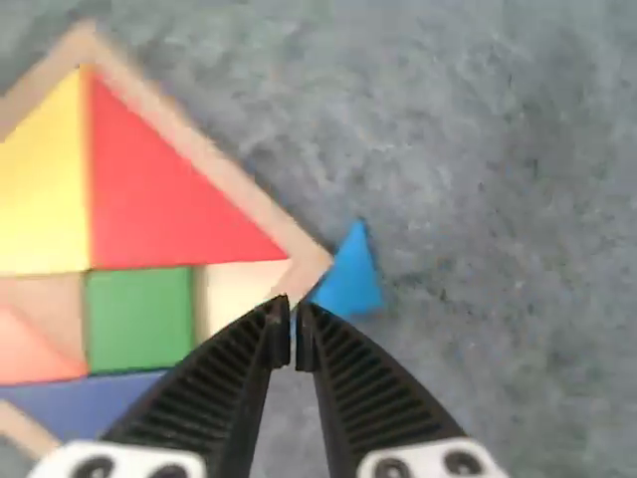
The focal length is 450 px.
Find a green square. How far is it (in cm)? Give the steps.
Location: (137, 317)
Edges: (85, 323), (194, 317)
Size in pixels = sqrt((194 - 85)^2 + (323 - 317)^2) = 109 px
True size: about 3.6 cm
Depth = focal length * true size / size in pixels = 450 * 3.6 / 109 = 14.9 cm
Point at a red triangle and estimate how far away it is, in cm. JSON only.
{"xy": [160, 199], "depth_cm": 15.8}
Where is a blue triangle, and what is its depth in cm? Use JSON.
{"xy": [347, 282], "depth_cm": 17.2}
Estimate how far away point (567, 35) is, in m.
0.189
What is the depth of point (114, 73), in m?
0.156
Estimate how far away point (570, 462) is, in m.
0.197
